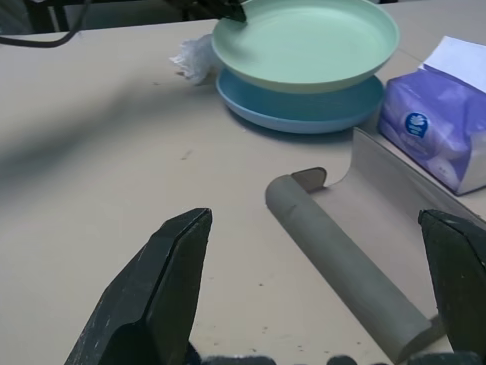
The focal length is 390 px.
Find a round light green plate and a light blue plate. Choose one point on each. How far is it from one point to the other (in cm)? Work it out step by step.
Round light green plate: pixel (305, 40), depth ~ 44.7 cm
Light blue plate: pixel (330, 112), depth ~ 41.6 cm
Difference across the image ~ 9.1 cm
Depth difference = 44.7 - 41.6 = 3.1 cm
Total distance = sqrt(difference across the image**2 + depth difference**2) = sqrt(9.1**2 + 3.1**2) = 9.6 cm
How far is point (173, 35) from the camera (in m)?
0.611
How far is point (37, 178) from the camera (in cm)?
31.5
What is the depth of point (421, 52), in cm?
62.5
